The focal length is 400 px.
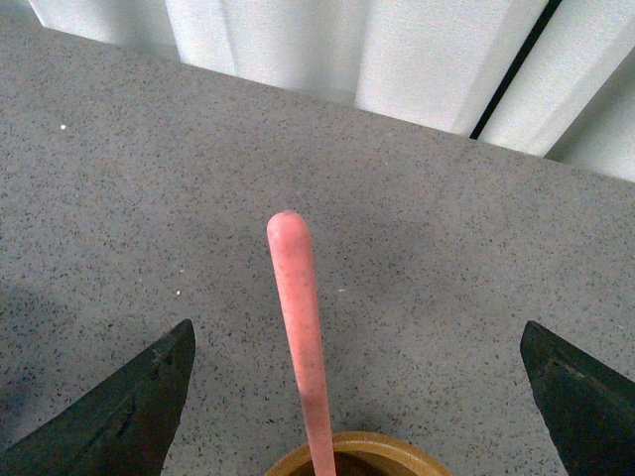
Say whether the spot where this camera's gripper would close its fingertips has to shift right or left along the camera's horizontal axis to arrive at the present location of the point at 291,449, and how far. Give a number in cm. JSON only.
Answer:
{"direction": "left", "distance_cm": 2.4}

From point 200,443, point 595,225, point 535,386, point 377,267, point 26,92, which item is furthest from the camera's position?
point 26,92

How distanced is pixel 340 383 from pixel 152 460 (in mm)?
195

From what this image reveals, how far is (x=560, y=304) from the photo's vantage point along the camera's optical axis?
29.0 centimetres

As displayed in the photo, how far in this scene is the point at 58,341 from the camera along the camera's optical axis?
0.834 feet

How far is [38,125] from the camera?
34.5cm

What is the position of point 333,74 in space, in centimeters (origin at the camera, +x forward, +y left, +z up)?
(38.7, -1.5, 16.6)

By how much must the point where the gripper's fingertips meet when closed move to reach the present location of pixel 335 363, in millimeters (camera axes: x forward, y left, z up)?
(158, -3, -56)

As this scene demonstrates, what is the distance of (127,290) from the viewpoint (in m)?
0.274

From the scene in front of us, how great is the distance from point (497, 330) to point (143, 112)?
1.144 feet

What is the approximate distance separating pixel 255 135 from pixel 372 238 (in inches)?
5.62

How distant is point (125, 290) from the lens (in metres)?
0.274

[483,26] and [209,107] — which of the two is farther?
[209,107]

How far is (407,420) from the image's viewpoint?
0.799 ft

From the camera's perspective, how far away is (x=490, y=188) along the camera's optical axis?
33.9 cm

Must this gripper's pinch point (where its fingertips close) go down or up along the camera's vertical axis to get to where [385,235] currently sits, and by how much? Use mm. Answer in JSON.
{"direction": "up", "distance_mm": 28}

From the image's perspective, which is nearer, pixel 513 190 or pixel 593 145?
pixel 513 190

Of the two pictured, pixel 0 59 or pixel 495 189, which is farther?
pixel 0 59

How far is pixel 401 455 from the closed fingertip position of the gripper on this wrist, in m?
0.054

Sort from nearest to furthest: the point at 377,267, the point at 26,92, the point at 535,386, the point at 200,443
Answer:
the point at 535,386 → the point at 200,443 → the point at 377,267 → the point at 26,92

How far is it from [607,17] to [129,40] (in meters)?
0.430

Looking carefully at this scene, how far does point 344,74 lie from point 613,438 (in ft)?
1.217

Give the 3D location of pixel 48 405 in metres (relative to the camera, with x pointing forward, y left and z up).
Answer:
(0.236, 0.163, -0.098)

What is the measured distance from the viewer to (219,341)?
26.1 centimetres

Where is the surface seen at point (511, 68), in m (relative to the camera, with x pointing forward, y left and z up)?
(0.328, -0.162, 0.146)

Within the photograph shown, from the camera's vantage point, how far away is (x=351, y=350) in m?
0.263

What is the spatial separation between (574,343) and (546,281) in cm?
4.8
